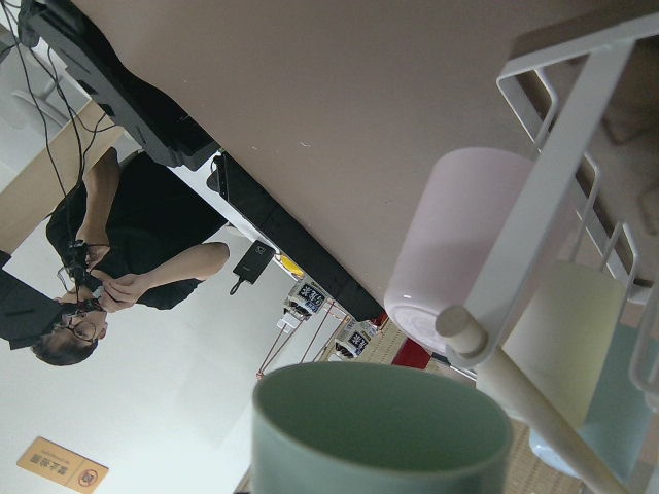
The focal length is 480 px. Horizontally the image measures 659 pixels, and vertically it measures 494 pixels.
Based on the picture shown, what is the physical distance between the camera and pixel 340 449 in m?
0.155

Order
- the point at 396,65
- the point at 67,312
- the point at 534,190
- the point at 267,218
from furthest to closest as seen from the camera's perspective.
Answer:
the point at 67,312 → the point at 267,218 → the point at 396,65 → the point at 534,190

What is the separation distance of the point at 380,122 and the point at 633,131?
18.5 centimetres

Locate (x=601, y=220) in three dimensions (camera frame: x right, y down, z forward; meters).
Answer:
(0.194, -0.021, 0.342)

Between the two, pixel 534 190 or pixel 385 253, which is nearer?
pixel 534 190

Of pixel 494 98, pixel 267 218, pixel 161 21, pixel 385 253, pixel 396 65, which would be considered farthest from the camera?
pixel 267 218

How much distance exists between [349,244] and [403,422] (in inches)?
20.32

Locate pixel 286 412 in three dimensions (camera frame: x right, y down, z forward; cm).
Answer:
(-1.4, 5.1, 15.2)

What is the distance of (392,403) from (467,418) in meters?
0.025

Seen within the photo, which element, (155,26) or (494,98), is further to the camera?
(155,26)

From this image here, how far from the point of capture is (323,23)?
0.332 m

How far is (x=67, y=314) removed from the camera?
1186mm

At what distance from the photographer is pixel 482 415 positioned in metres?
0.148

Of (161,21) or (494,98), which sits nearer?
(494,98)

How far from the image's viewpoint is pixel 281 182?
61.8 centimetres

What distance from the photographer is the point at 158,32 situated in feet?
1.546

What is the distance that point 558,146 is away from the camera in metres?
0.202

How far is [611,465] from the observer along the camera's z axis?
0.855 feet

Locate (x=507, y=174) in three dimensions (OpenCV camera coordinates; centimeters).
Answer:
(7.9, -3.4, 21.4)

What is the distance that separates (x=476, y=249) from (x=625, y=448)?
6.36 inches

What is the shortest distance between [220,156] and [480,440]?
1.906 ft

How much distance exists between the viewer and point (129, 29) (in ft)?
1.634

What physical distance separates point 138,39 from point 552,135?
45.5 cm
